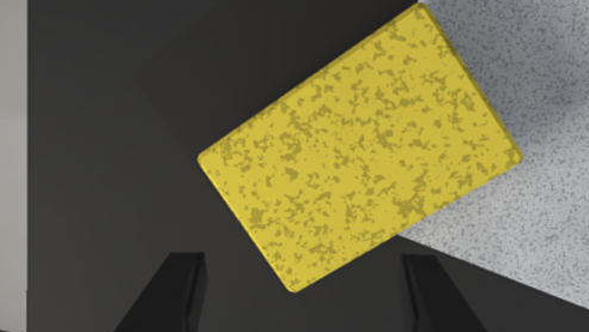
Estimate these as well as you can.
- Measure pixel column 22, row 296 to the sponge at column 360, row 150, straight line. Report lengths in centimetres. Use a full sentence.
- As the crow flies, pixel column 22, row 296 to the sponge at column 360, row 150 is 153.6 cm.
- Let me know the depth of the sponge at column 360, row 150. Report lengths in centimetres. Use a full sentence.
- The camera sees the sponge at column 360, row 150 at a depth of 20.7 cm.
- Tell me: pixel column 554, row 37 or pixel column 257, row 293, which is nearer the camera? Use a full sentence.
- Between pixel column 257, row 293 and pixel column 554, row 37, the nearer to the camera turns out to be pixel column 554, row 37.
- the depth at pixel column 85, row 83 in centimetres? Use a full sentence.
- Pixel column 85, row 83 appears at a camera distance of 26.0 cm.
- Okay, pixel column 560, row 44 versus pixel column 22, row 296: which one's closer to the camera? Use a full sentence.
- In the depth comparison of pixel column 560, row 44 and pixel column 22, row 296, the closer one is pixel column 560, row 44.
